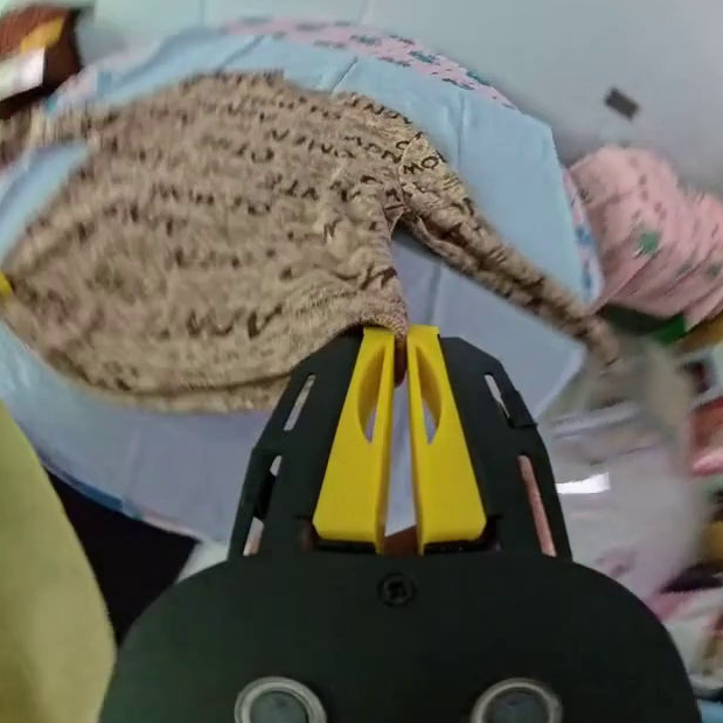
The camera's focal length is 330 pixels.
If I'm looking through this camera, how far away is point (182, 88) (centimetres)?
Its depth is about 47.4cm.
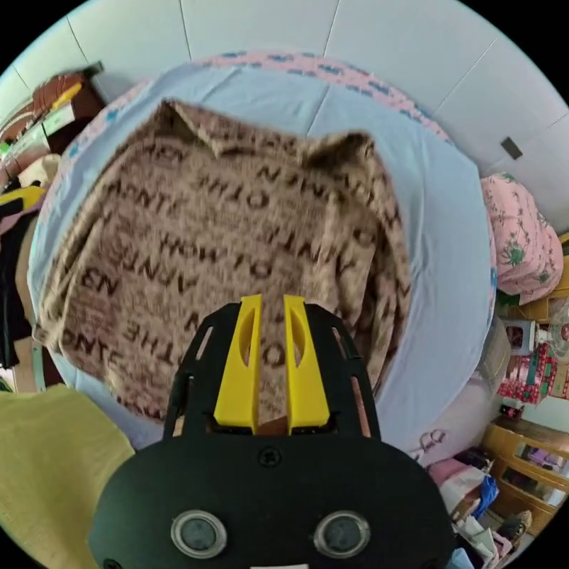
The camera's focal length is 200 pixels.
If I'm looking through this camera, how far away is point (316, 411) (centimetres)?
Its depth is about 5.8cm.
